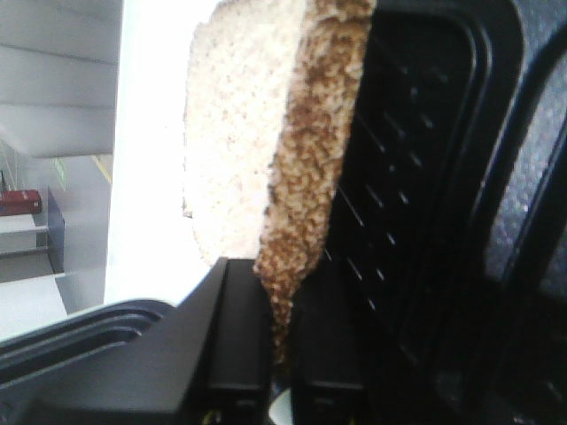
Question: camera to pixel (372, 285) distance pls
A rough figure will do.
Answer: 137 millimeters

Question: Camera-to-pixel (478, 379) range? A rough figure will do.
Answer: 112 millimeters

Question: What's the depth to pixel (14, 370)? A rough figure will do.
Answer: 168 millimeters

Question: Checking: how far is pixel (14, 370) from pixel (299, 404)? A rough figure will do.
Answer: 143 millimeters

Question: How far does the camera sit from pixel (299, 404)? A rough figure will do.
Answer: 78 millimeters

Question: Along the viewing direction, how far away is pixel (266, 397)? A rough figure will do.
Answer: 74 millimeters

